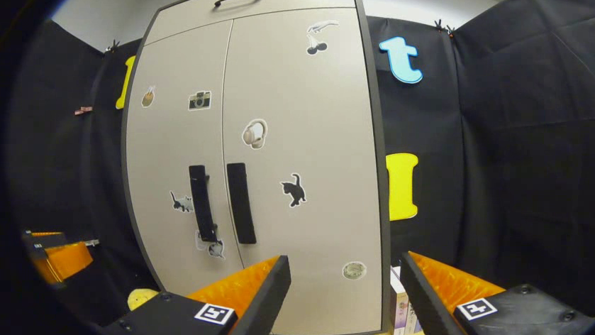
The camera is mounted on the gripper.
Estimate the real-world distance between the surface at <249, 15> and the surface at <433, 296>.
551mm
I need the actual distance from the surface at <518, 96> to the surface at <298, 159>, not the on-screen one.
810mm
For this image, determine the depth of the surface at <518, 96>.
468mm
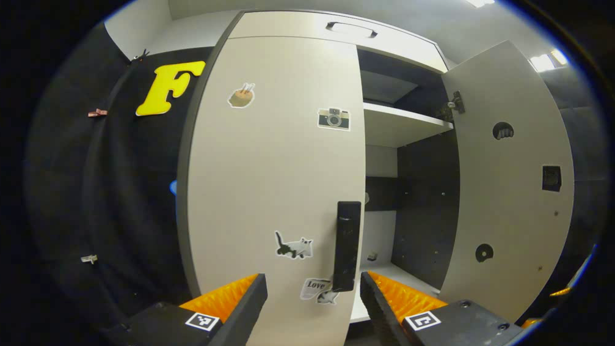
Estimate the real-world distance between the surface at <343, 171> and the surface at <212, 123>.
200mm
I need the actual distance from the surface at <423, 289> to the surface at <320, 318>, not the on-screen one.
295mm
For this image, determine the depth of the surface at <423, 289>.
342mm
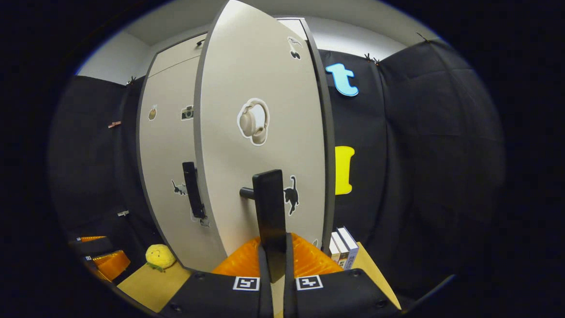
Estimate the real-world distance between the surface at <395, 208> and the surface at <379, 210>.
117mm
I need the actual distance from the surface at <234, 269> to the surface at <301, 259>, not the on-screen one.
48mm
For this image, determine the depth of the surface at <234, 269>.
74mm
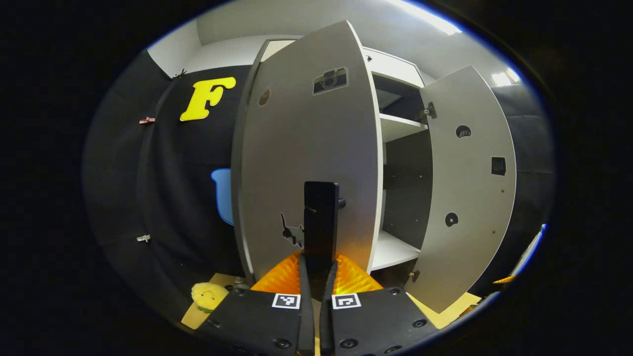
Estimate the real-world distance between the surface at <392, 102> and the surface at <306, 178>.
522mm
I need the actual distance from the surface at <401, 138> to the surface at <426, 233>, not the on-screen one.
348mm
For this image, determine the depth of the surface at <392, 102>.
453mm
